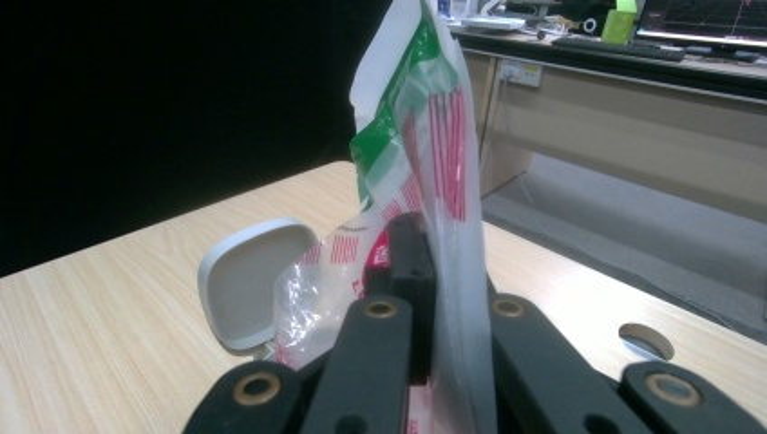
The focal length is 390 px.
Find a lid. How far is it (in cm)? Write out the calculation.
Position in the image: (243, 264)
Edge pixels: (219, 336), (274, 218)
Size in pixels = sqrt((274 - 219)**2 + (336 - 218)**2) = 130 px
Physical size ~ 7.4 cm
Distance = focal length * physical size / size in pixels = 390 * 7.4 / 130 = 22.2 cm
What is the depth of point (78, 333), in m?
0.370
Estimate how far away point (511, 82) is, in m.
1.643
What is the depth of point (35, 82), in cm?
62.1
